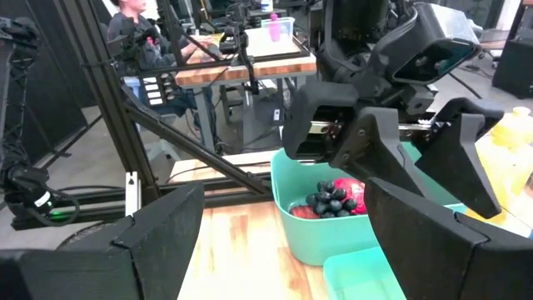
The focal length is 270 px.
[request] Does aligning the hand with the translucent green bin at (326, 237) involve moving right?
[A] No [B] Yes
[reply] [B]
[request] I need to line up with the pull-tab lid at (513, 128). How far sideways?
[A] 0.320 meters to the left [B] 0.320 meters to the right
[reply] [B]
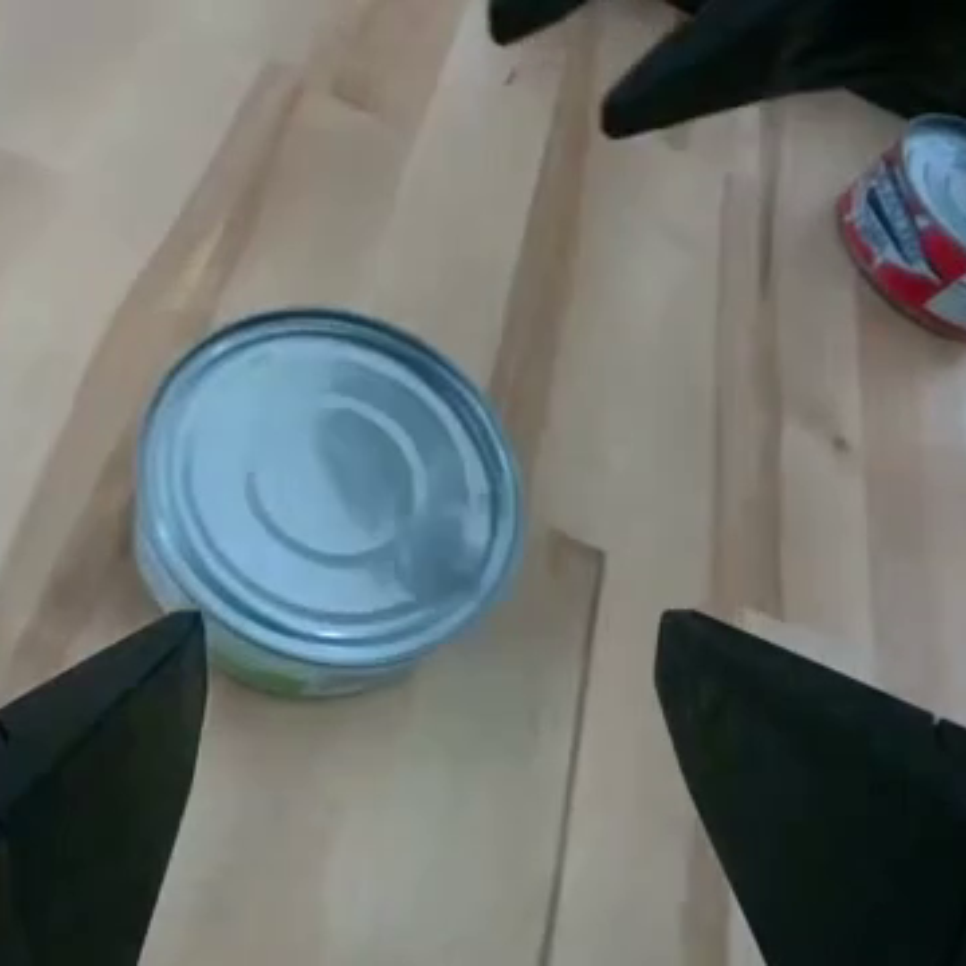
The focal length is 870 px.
[request] Does aligning the hand with the small can at (961, 224) involve moving right?
[A] No [B] Yes
[reply] [B]
